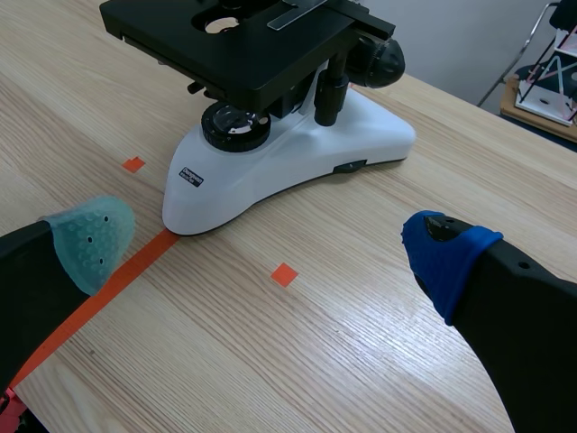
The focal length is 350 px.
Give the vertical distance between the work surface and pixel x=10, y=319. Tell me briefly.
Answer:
Relative to the work surface, the height of pixel x=10, y=319 is 23.3 centimetres.
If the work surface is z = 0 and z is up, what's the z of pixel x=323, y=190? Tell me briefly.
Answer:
Measured up from the work surface, pixel x=323, y=190 is at 0.0 centimetres.
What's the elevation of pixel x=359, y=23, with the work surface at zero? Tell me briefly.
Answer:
Pixel x=359, y=23 is 18.7 centimetres above the work surface.
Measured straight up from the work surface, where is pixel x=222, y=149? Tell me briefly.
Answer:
Relative to the work surface, the height of pixel x=222, y=149 is 7.5 centimetres.
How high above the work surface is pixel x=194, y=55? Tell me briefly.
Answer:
Pixel x=194, y=55 is 18.7 centimetres above the work surface.
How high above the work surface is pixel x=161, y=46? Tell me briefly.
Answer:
Pixel x=161, y=46 is 18.4 centimetres above the work surface.
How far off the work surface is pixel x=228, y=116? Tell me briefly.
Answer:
Measured up from the work surface, pixel x=228, y=116 is at 9.1 centimetres.
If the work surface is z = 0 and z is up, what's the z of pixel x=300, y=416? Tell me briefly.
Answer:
Pixel x=300, y=416 is 0.0 centimetres above the work surface.
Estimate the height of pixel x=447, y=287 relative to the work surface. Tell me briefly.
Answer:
Pixel x=447, y=287 is 22.8 centimetres above the work surface.
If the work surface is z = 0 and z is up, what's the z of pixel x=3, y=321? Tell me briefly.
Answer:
Pixel x=3, y=321 is 23.5 centimetres above the work surface.
